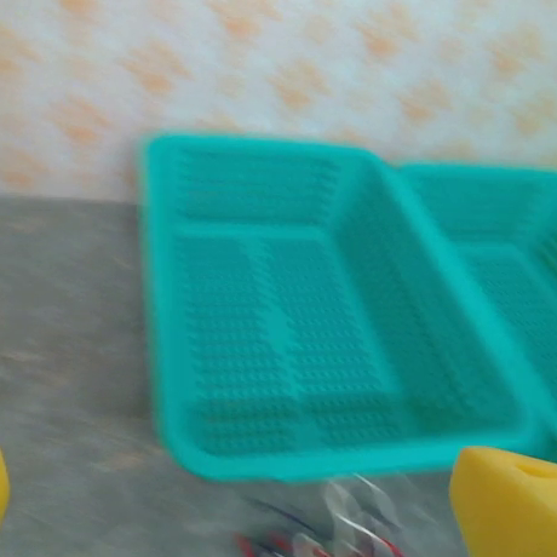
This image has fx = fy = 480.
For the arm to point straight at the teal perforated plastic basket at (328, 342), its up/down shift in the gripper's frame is 17.5 centimeters down.
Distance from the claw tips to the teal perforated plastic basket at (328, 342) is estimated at 38.6 centimeters.
